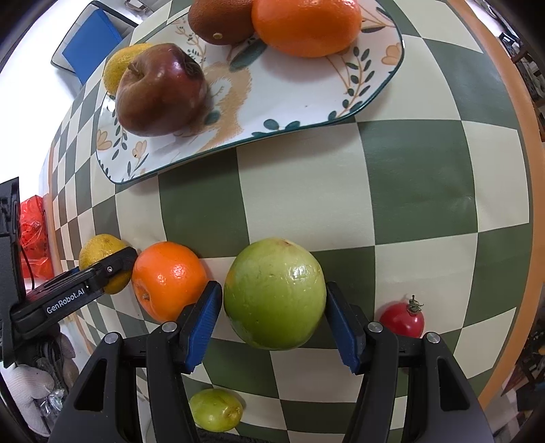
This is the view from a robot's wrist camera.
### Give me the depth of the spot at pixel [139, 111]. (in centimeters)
It's roughly 8.7 centimeters from the lens.

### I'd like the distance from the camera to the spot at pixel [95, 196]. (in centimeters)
20.0 centimeters, roughly.

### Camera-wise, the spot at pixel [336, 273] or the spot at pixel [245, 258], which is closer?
The spot at pixel [245, 258], by the look of it.

